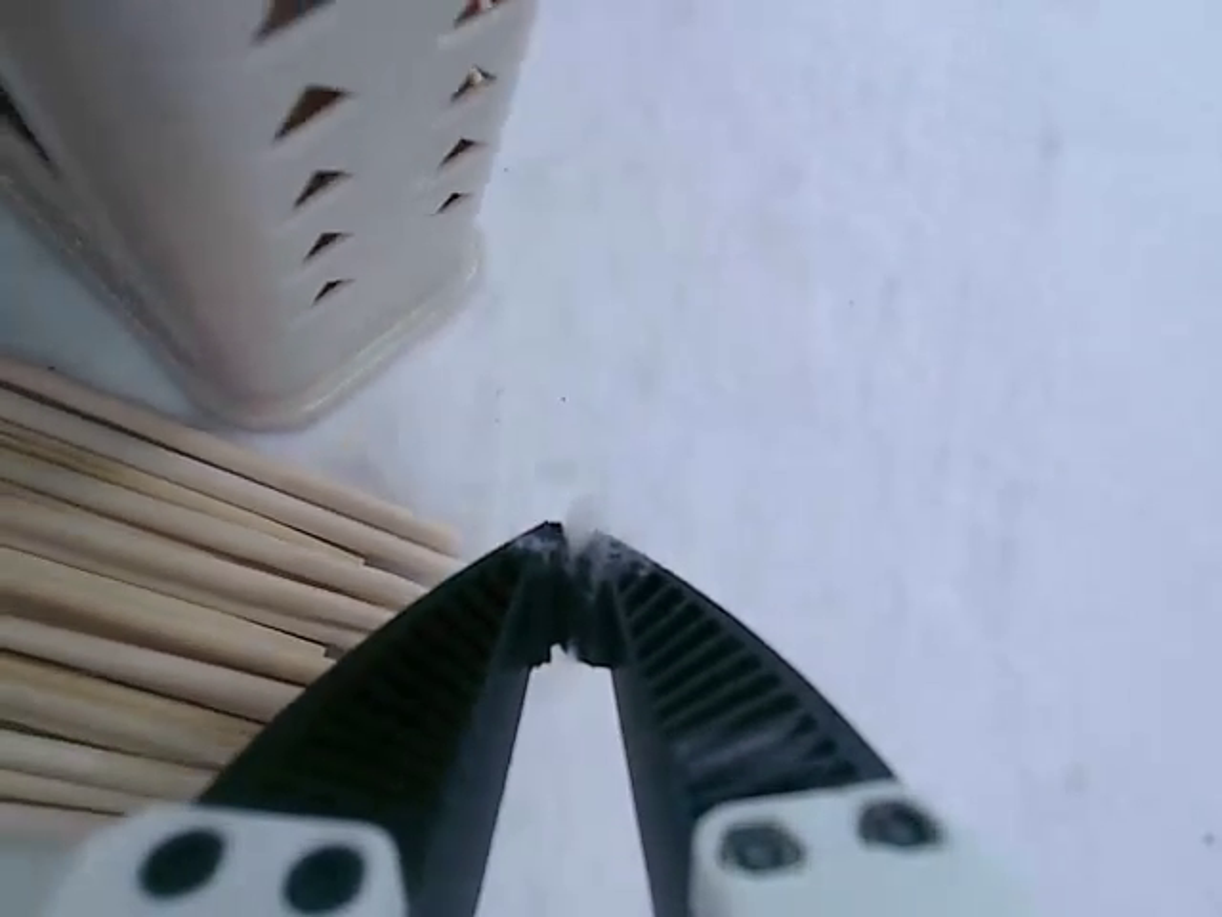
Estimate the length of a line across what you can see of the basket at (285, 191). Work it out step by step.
Actual size ≈ 9.8 cm
Opposite edges: (25, 214), (476, 214)
Size in pixels = 476 - 25 = 451 px
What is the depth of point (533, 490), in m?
0.192
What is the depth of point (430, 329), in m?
0.196
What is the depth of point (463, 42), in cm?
11.8
